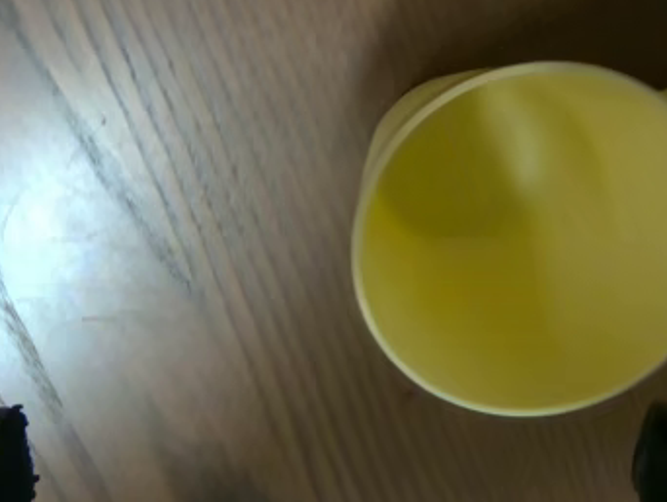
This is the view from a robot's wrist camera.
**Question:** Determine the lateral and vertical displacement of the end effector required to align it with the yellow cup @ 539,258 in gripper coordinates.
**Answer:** 6.7 centimeters to the right, then 2.5 centimeters down

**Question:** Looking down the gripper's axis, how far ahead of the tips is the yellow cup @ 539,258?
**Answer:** 9.7 centimeters

